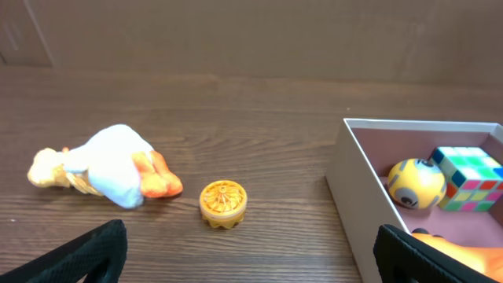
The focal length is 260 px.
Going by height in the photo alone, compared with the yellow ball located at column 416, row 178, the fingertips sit lower.
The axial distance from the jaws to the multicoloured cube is 17.1cm.
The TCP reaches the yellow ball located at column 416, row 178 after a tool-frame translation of 18.0cm to the right, 8.5cm down and 16.2cm forward.
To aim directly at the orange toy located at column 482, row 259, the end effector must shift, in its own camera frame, down.
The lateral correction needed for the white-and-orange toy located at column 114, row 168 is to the left.
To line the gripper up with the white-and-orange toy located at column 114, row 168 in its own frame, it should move 13.8cm to the left and 6.3cm down.
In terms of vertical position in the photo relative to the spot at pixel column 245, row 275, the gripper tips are further up.
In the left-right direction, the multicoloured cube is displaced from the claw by 24.8cm to the right.
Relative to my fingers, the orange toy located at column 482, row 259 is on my right.
